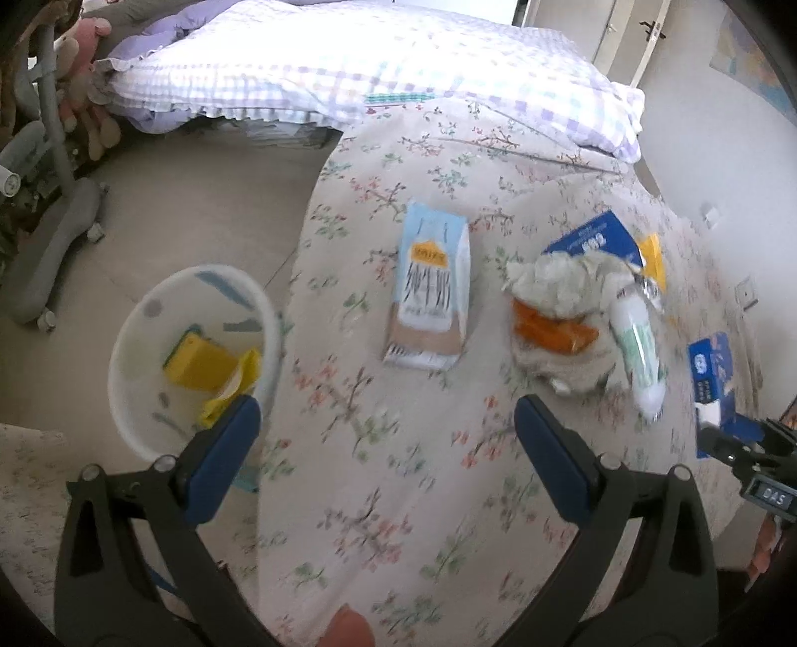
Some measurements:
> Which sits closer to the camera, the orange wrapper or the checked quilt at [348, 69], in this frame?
The orange wrapper
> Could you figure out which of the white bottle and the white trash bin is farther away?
The white trash bin
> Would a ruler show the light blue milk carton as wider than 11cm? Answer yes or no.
No
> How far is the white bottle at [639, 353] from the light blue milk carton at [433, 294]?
18.3cm
